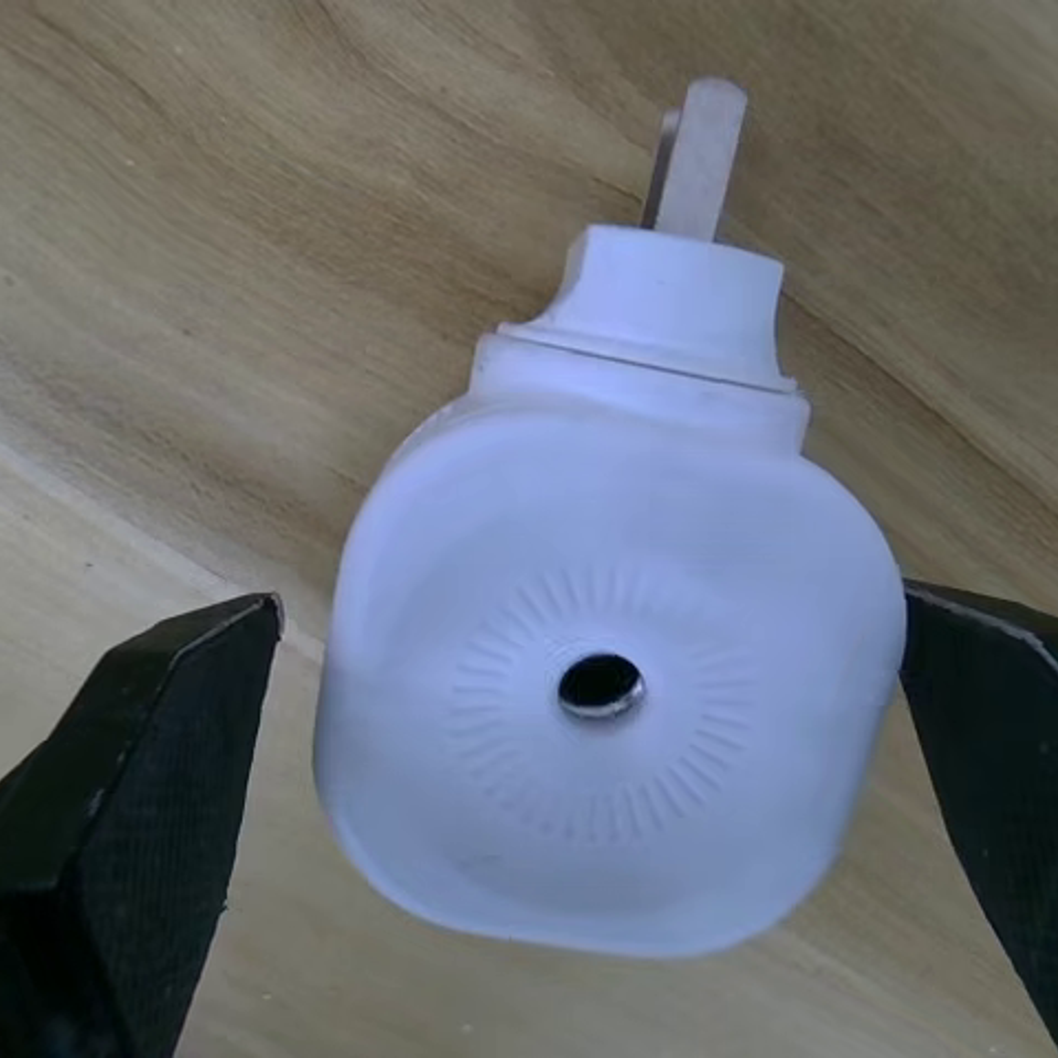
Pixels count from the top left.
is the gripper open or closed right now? the gripper is open, with its two fingers spread apart.
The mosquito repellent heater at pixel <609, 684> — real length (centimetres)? 8.9
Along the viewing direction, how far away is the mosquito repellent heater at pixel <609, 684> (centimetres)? 8.8
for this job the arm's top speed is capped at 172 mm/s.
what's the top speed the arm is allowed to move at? 172 mm/s
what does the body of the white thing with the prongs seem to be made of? it looks like it's made of smooth hard plastic.
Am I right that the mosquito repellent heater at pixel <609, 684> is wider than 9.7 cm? no
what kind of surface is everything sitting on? a light brown wood-grain surface
